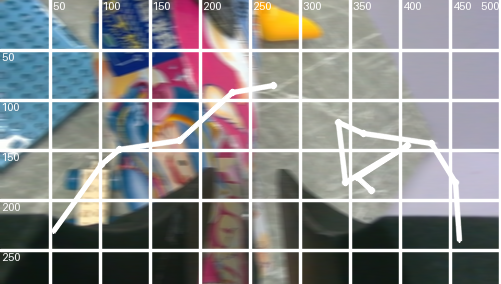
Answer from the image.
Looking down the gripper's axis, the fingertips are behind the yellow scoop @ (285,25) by 0.315 meters.
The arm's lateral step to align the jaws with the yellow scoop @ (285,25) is 0.051 meters right.
